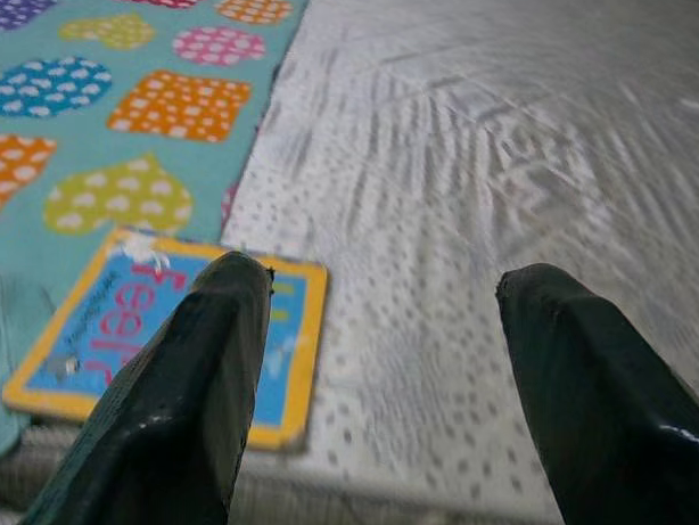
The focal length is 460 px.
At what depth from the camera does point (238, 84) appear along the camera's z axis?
59.8cm

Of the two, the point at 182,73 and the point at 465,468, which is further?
the point at 182,73

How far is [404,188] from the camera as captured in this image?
500mm

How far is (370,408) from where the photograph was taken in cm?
32.6

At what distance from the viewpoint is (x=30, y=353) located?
0.304 meters

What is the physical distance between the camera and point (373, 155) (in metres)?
0.534

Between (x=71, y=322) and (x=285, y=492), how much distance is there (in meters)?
0.188

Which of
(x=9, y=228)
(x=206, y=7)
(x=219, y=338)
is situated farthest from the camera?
(x=206, y=7)

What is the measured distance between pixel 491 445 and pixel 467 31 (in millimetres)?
763

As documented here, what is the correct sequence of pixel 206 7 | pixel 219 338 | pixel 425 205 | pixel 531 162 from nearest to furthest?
pixel 219 338, pixel 425 205, pixel 531 162, pixel 206 7

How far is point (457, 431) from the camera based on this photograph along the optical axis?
12.70 inches

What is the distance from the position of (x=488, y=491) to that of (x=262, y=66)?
579mm

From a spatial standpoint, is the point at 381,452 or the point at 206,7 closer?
the point at 381,452

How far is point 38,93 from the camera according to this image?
528mm

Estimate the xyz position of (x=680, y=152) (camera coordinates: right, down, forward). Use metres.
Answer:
(0.452, -0.151, 0.635)

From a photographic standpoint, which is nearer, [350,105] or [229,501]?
[229,501]

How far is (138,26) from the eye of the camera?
676 millimetres

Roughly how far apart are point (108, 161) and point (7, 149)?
3.83 inches

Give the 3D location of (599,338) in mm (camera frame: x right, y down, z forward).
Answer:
(37, 11, 69)

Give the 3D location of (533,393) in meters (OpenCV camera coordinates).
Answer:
(0.034, 0.024, 0.086)

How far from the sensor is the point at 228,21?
729mm

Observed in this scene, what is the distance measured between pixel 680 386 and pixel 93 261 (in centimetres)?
39.3

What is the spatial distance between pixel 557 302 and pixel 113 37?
746mm
